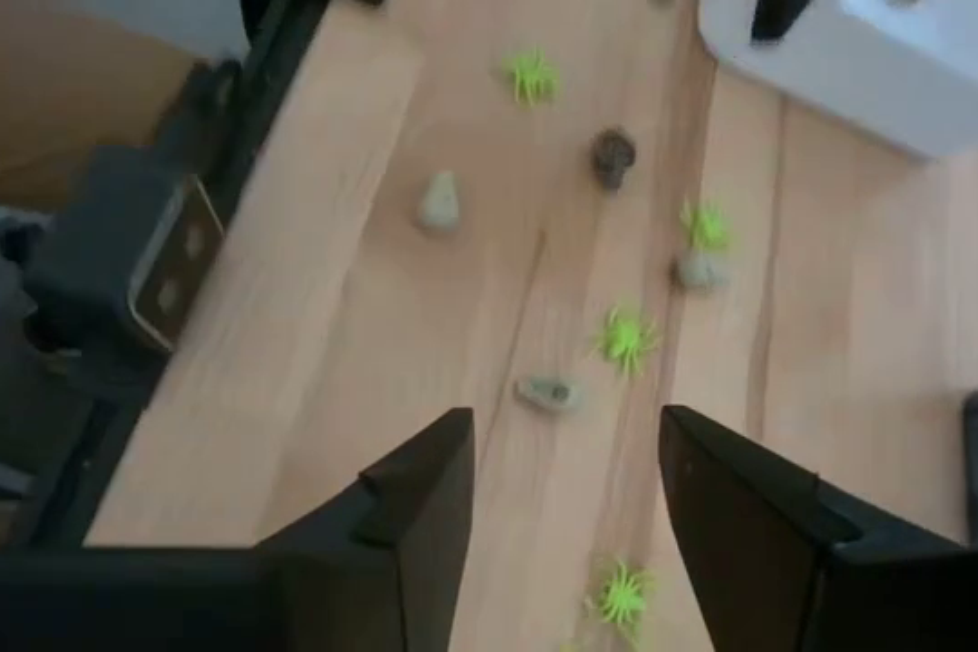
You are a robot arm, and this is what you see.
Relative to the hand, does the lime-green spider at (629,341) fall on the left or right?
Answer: For the lime-green spider at (629,341), it's right.
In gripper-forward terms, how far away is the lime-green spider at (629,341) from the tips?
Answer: About 0.132 meters, forward only.
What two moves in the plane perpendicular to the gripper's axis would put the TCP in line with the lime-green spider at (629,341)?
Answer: The gripper should go 0.040 meters right and 0.036 meters down.
